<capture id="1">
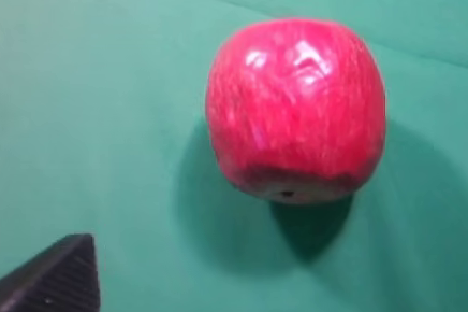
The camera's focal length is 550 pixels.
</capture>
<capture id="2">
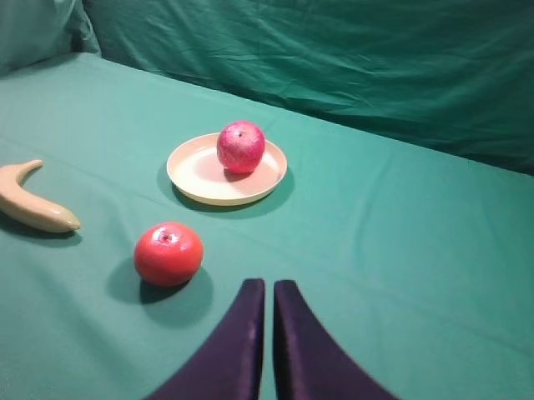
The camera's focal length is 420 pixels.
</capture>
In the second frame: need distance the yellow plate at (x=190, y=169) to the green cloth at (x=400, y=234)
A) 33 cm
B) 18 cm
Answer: A) 33 cm
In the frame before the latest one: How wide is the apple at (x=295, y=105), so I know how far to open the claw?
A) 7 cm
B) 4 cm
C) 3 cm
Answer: A) 7 cm
